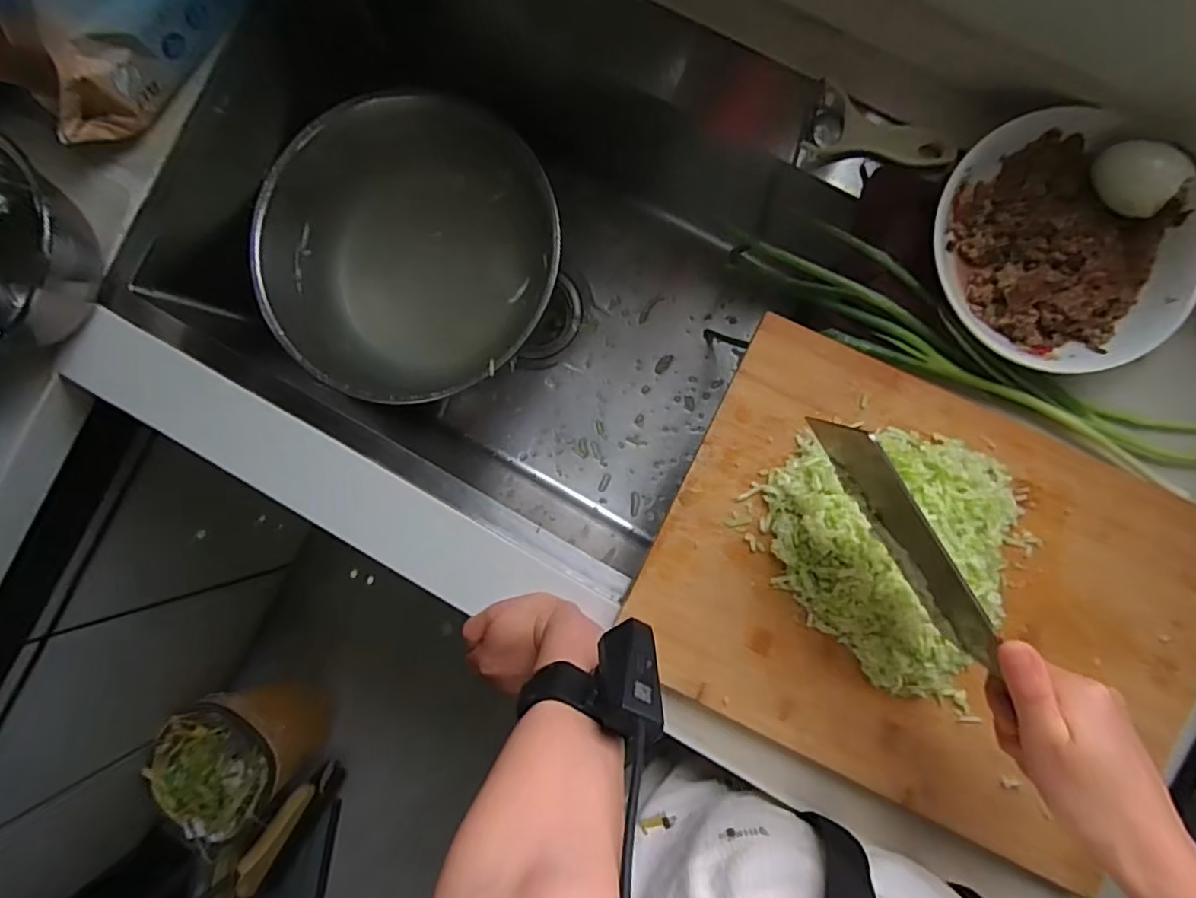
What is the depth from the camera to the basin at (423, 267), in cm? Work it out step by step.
Edge pixels: (249, 248), (560, 248)
True span parallel to the image plane ≈ 33.8 cm
Span in the image = 560 − 249 = 311 px
Focal length ≈ 600 px
Depth = focal length × true span ÷ span in the image = 600 × 33.8 ÷ 311 = 65.2 cm
